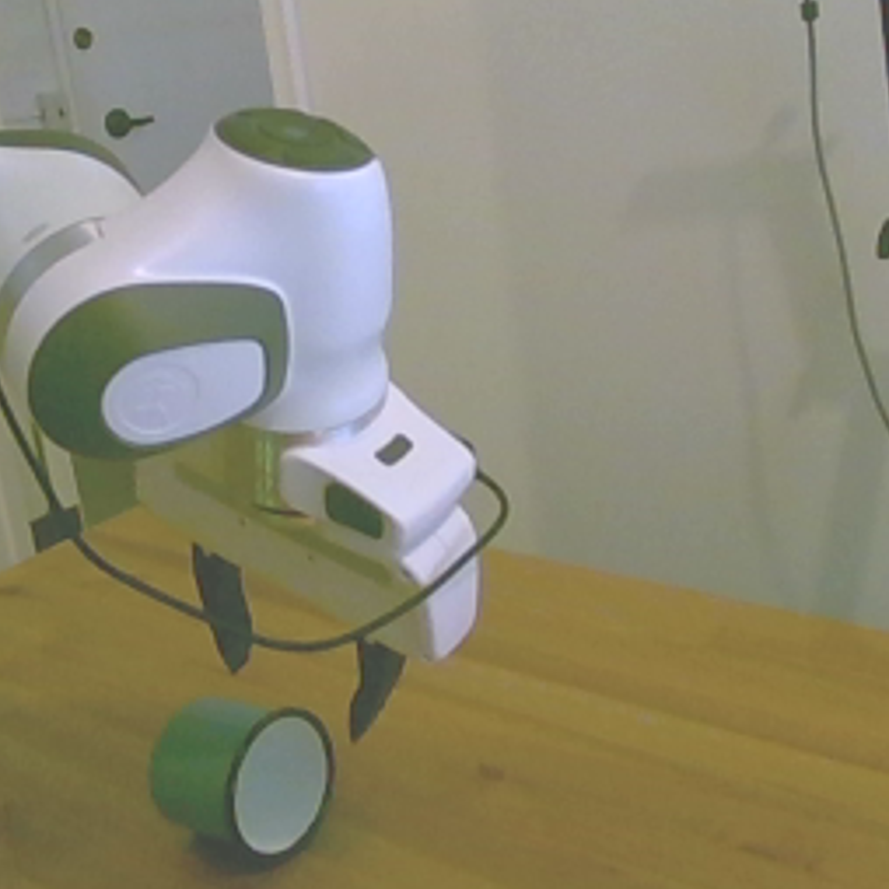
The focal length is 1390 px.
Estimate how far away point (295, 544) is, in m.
0.69
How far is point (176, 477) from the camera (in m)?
0.73
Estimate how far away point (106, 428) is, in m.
0.55
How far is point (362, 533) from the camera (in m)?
0.64
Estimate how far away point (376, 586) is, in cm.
66.8
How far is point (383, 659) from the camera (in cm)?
70.5
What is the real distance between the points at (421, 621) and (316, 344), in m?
0.15
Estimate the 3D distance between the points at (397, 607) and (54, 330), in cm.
22.7
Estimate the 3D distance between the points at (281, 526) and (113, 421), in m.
0.16
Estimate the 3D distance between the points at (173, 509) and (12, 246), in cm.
21.0
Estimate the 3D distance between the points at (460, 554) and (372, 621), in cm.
6.3
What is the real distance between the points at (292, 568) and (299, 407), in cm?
11.9
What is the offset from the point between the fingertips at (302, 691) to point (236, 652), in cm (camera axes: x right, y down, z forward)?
-3.8, -2.0, 0.5
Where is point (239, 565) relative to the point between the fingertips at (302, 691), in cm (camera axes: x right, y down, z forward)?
-3.3, -7.5, -2.4
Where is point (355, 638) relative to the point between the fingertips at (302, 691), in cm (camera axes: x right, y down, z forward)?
3.1, -4.5, -6.9
